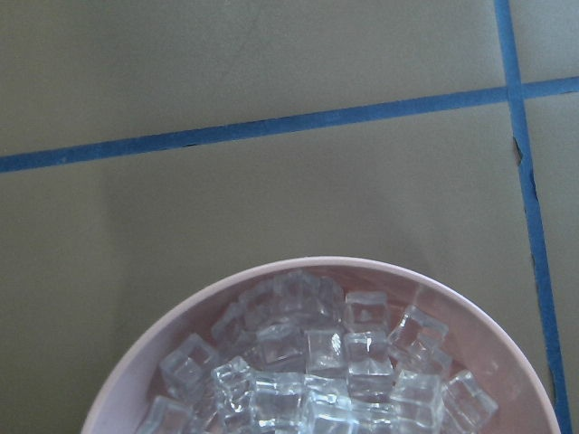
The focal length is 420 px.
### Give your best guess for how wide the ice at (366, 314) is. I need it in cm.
2.3

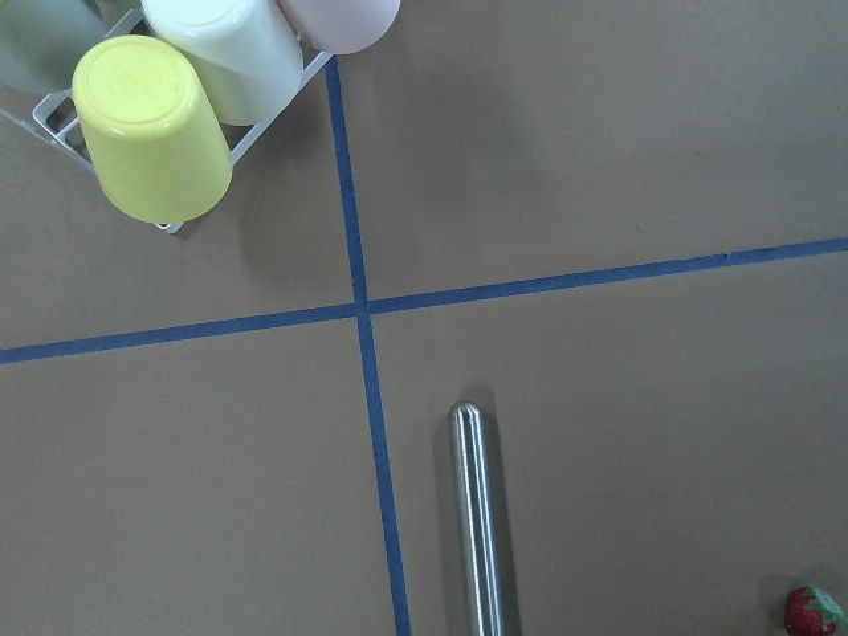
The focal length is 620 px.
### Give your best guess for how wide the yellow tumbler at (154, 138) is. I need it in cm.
6.3

